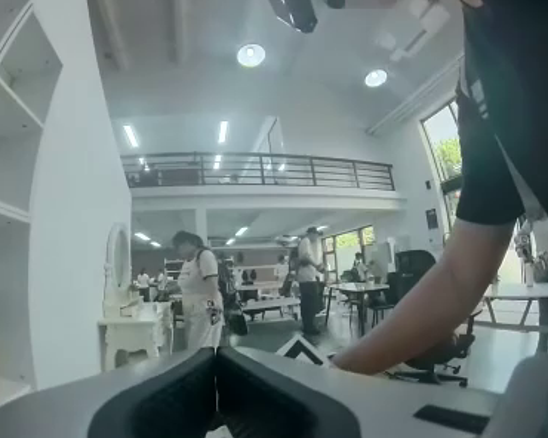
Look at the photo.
camera range to the surface at (159, 99)	4.83 m
the surface at (174, 91) depth estimate	4.91 m
the surface at (344, 130) depth estimate	6.53 m
foreground pick, the surface at (271, 197) vs the surface at (105, 154)	the surface at (105, 154)
spatial distance the surface at (139, 40) to the surface at (271, 197)	5.06 m
